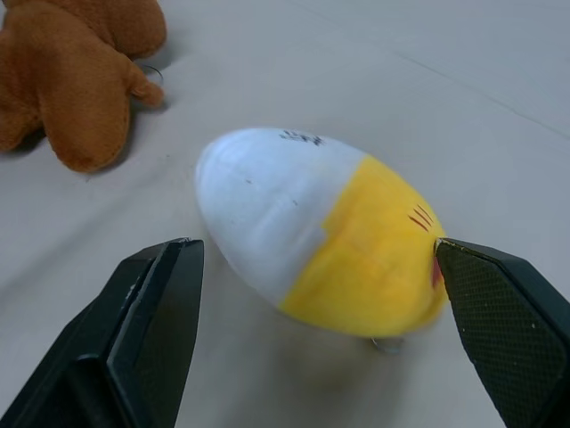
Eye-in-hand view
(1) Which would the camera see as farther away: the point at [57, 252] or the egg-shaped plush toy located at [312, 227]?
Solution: the point at [57, 252]
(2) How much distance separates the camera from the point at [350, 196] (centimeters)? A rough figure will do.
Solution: about 10 cm
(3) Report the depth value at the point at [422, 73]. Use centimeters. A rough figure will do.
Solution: about 22 cm
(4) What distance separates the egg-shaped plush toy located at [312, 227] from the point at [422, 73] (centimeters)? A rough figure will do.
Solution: about 17 cm
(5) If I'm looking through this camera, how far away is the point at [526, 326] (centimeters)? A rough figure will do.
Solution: about 7 cm
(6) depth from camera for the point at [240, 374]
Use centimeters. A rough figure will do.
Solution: about 10 cm
